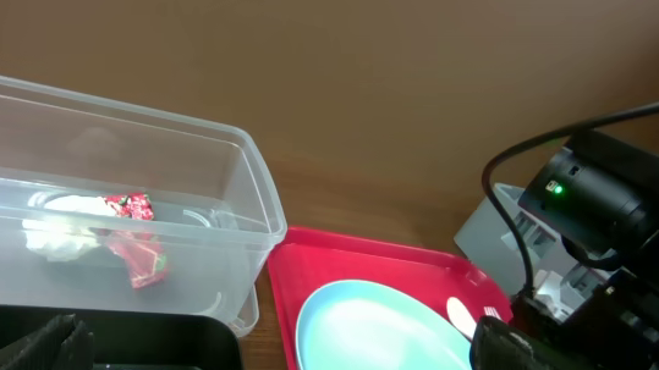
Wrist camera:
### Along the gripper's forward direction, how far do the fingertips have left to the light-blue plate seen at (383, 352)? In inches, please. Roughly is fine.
approximately 7 inches

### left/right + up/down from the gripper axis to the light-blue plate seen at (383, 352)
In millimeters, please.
88 millimeters to the right; 200 millimeters down

